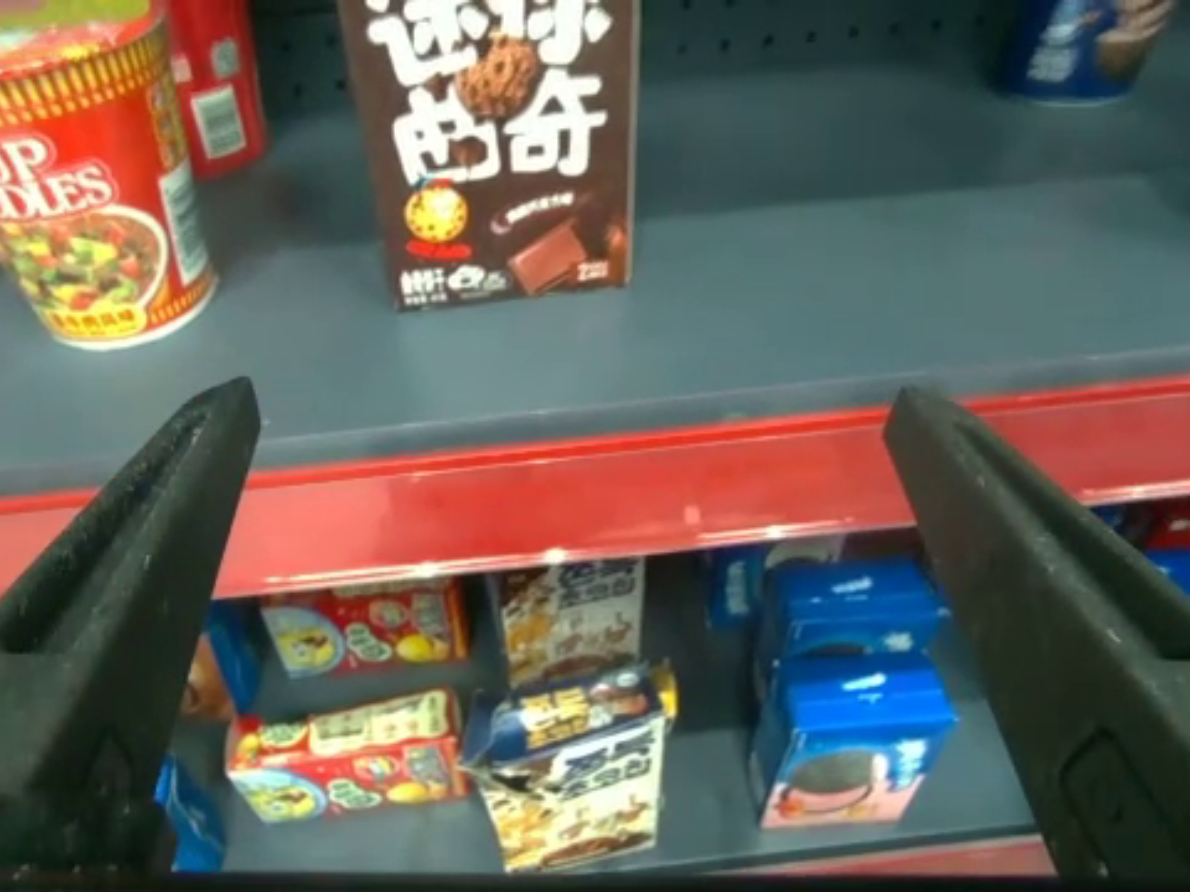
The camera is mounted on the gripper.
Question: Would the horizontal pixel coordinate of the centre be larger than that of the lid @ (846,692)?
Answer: No

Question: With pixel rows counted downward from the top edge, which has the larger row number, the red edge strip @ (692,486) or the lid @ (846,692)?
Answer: The lid

